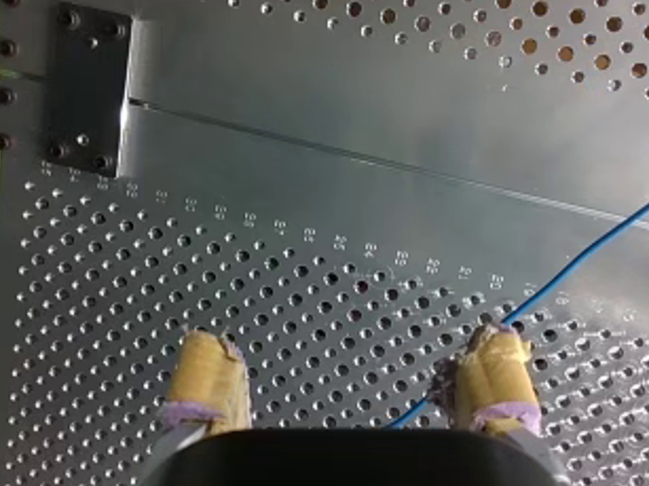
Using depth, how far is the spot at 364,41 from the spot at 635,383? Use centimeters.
26.3 cm
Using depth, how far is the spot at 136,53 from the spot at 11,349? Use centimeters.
23.2 cm
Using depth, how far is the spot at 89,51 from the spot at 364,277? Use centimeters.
21.8 cm
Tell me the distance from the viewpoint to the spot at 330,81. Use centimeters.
37.8 cm
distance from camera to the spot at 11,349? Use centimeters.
46.6 cm
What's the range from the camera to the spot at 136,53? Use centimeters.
39.7 cm
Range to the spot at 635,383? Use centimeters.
38.4 cm
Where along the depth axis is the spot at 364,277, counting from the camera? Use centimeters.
40.2 cm
